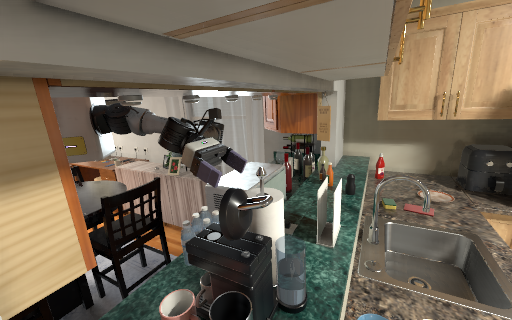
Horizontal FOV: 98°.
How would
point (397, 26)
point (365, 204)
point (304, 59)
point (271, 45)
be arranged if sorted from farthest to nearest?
point (365, 204) > point (304, 59) > point (271, 45) > point (397, 26)

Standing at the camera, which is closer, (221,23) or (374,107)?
(221,23)

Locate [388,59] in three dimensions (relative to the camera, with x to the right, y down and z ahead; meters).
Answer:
(0.414, -0.314, 0.699)

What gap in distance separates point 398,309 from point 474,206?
1112 millimetres

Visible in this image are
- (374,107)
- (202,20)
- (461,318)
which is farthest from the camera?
(374,107)

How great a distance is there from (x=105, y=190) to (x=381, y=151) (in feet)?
8.44

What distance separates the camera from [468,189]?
1.57m

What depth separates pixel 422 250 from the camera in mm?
1219

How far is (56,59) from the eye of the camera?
0.784ft

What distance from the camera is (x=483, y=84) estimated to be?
4.764 feet

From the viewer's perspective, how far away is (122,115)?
866mm

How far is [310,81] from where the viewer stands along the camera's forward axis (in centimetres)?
108.3

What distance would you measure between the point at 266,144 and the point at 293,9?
2422 millimetres

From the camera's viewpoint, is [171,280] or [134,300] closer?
[134,300]

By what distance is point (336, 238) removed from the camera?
0.93 metres

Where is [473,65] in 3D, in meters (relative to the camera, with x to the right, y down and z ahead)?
(1.414, -0.614, 1.456)

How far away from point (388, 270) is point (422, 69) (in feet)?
4.50

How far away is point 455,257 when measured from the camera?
115.2 cm

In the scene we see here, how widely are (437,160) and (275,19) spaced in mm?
2256

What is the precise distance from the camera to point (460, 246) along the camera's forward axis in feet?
3.71

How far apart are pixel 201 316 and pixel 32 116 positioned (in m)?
0.61

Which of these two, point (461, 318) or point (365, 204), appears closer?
point (461, 318)

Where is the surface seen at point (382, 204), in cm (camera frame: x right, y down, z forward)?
(84.2, 29.6, 149.1)
